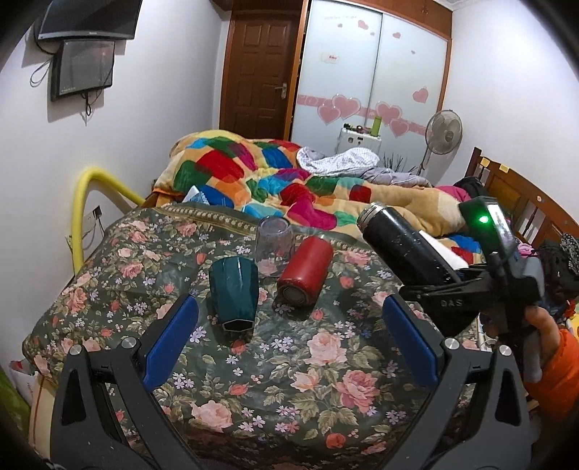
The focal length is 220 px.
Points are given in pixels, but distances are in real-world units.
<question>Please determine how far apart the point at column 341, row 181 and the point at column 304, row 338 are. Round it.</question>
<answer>70 cm</answer>
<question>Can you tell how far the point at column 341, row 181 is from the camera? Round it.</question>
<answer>86 cm</answer>
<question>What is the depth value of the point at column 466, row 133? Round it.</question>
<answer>135 cm</answer>
